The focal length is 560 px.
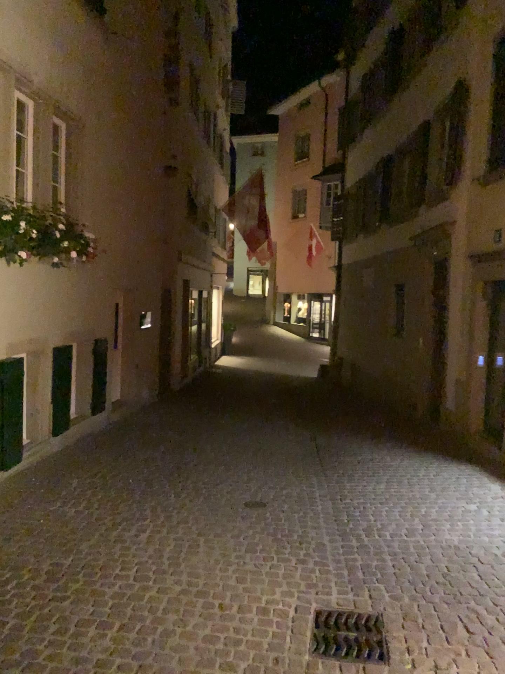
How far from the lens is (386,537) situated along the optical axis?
4.19 metres

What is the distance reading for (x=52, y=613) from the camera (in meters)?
2.97

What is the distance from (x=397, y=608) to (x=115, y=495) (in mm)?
2635

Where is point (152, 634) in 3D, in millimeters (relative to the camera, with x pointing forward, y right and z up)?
(2855, -505, -1556)

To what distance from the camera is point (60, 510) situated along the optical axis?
14.7ft

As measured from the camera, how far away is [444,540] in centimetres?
414

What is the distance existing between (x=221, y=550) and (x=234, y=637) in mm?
993

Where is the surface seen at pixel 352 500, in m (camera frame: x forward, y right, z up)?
(4.96, 0.90, -1.51)

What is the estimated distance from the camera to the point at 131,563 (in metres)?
3.61

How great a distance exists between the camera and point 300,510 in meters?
4.70

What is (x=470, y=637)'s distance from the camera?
297 cm

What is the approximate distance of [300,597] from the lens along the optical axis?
3316mm

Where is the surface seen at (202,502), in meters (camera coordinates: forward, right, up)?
(4.78, -0.42, -1.48)

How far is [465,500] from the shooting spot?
497 cm
